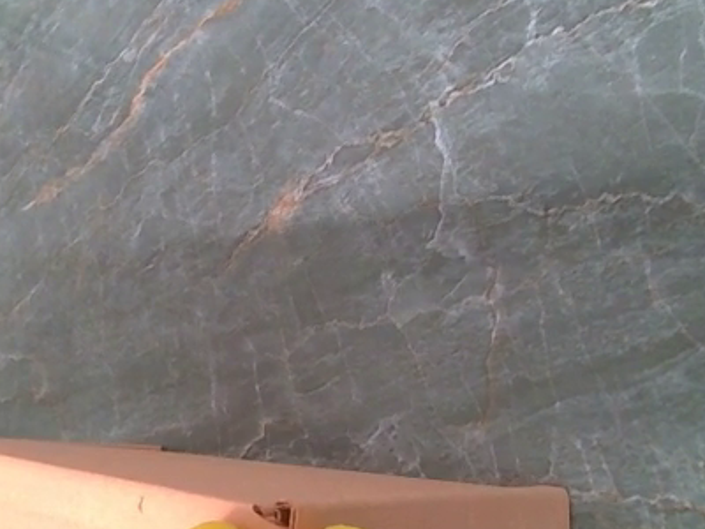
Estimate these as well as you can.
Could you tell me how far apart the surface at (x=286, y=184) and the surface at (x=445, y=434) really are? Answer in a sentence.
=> It's about 10.4 centimeters.
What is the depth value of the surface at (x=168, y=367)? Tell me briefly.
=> Around 25.7 centimeters.
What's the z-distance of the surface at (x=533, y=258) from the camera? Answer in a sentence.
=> The camera is 18.3 centimeters from the surface at (x=533, y=258).
